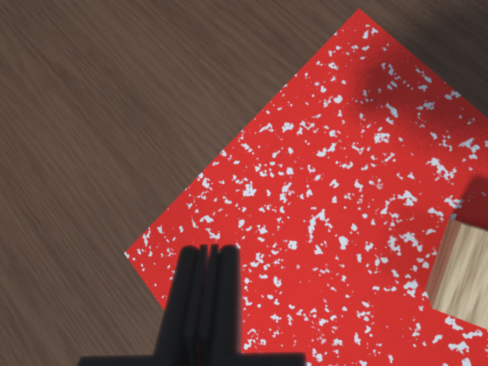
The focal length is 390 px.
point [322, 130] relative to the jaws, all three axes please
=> 5.1cm right, 0.0cm up and 12.5cm forward.
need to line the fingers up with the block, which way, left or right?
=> My answer: right.
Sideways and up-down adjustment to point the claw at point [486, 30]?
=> It needs 12.4cm right and 5.1cm up.
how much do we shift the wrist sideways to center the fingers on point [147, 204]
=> 5.5cm left, more or less.
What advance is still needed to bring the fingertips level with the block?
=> Estimated 4.5cm.
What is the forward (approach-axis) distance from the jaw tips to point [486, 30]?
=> Looks like 12.0cm.
